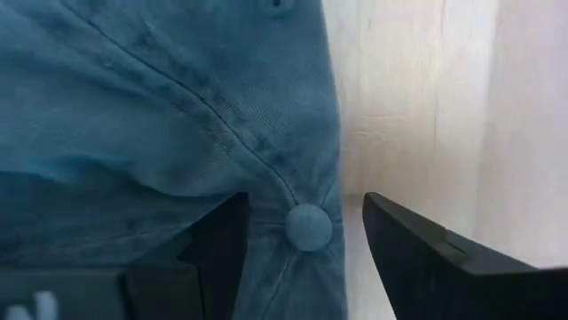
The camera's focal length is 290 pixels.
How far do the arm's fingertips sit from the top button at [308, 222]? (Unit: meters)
0.007

